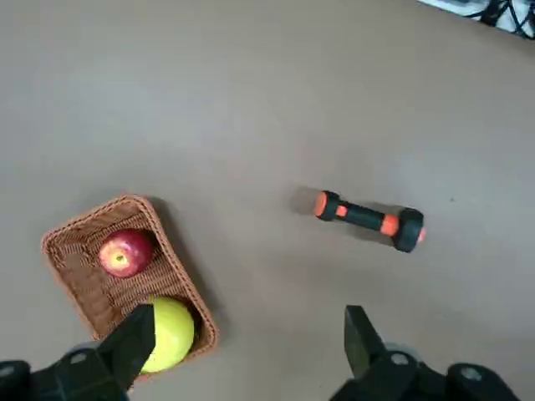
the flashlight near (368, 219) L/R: right
